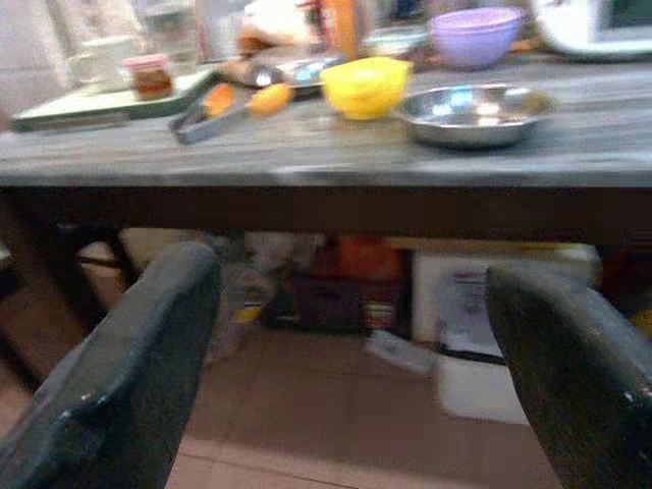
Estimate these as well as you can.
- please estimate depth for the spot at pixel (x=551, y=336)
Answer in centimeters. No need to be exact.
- 7 centimeters
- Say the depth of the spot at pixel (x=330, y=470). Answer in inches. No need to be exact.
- 34 inches
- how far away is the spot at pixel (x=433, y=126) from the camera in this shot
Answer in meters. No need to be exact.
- 0.38 meters
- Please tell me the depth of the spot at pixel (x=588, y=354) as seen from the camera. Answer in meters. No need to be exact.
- 0.07 meters
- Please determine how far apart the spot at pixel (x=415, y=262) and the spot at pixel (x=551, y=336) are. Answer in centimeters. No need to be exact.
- 95 centimeters
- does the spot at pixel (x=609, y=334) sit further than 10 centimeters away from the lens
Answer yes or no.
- no
